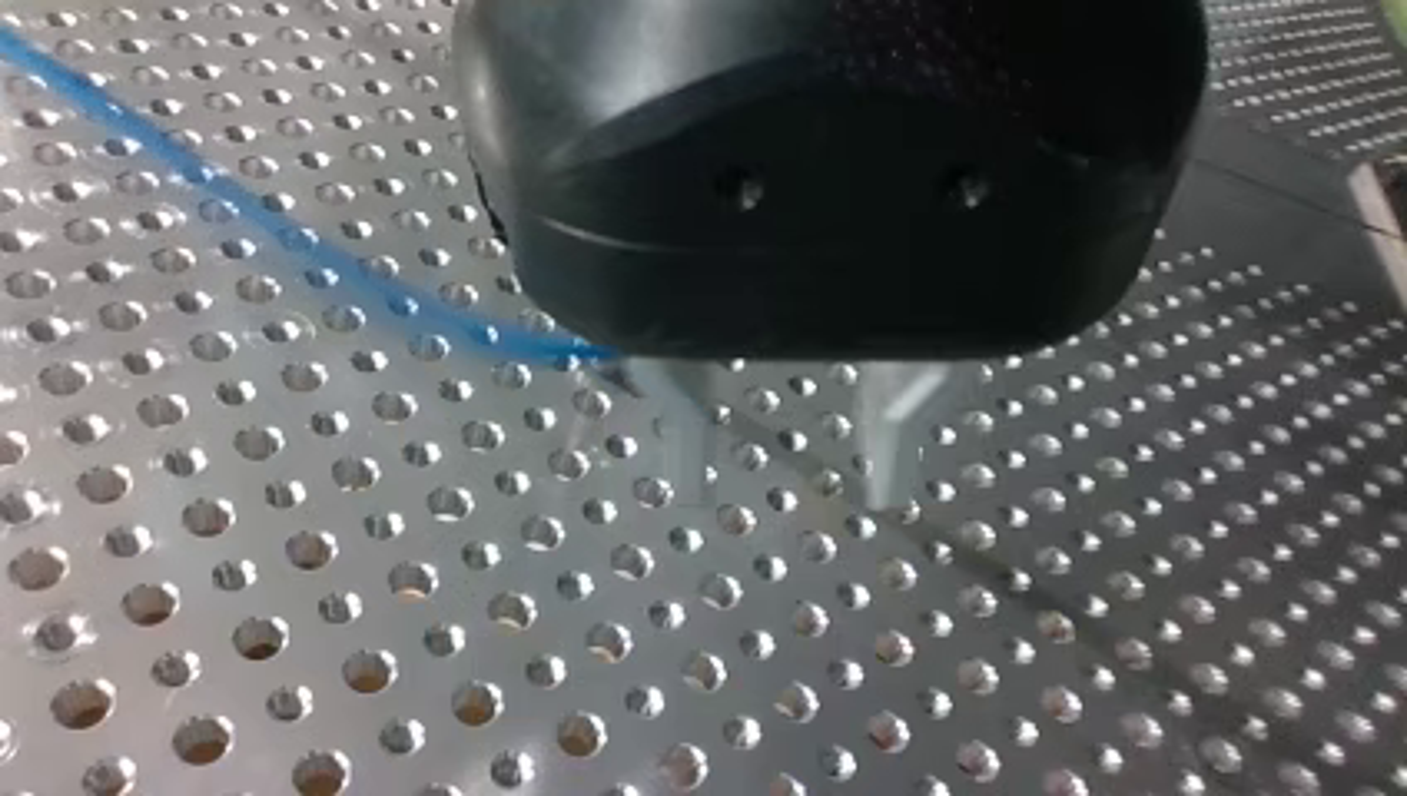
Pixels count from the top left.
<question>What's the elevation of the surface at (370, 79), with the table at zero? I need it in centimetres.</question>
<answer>0.0 cm</answer>
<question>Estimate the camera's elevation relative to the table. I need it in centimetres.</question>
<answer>17.8 cm</answer>
